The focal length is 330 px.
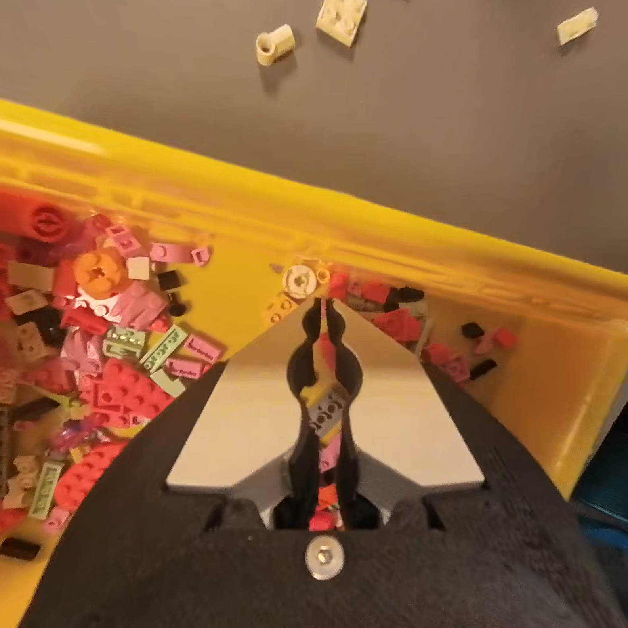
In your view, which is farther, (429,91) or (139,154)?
(429,91)

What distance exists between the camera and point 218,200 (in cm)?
7.1

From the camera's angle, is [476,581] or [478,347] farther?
[478,347]

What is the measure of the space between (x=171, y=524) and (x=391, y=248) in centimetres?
7.0

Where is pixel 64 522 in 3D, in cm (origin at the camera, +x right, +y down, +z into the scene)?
(-12.8, 10.9, 16.8)

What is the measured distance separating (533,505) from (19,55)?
0.218 meters

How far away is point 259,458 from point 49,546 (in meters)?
0.189

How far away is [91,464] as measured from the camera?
159mm

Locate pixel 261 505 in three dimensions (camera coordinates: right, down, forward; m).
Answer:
(-0.011, 0.040, 0.066)

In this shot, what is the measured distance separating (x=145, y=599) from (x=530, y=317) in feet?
0.633

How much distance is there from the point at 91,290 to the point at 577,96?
243 mm

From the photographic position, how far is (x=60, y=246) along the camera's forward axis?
0.145 metres

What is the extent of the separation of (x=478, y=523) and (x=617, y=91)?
218 millimetres

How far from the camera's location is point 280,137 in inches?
5.96

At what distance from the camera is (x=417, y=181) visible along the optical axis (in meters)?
0.160

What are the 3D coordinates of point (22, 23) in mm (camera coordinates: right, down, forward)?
(-109, -108, 136)

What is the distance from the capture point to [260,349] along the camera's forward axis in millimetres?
101

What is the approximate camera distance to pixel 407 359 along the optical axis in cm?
9.6

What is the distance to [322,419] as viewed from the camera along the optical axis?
0.562 feet

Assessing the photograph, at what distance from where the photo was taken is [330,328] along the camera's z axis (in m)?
0.128

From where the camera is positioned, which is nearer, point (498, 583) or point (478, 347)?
point (498, 583)
